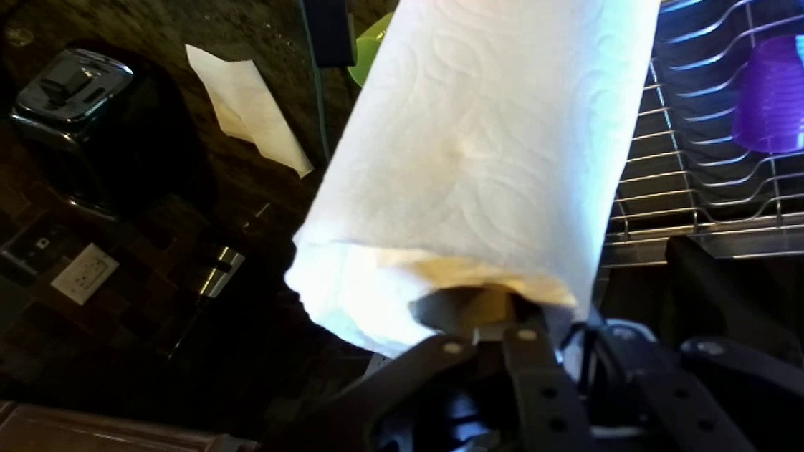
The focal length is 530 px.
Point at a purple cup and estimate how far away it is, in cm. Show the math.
Position in the image: (778, 124)
Endpoints: (751, 52), (786, 152)
Span in pixels = √((786 - 751)² + (152 - 52)²) = 106 px
True span ≈ 9.4 cm
Depth = focal length · true span / span in pixels = 530 · 9.4 / 106 = 47.0 cm
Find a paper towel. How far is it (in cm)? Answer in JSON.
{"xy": [466, 192], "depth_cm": 14.4}
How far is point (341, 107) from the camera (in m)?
0.767
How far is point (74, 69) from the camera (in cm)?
80.0
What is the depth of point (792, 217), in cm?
59.3
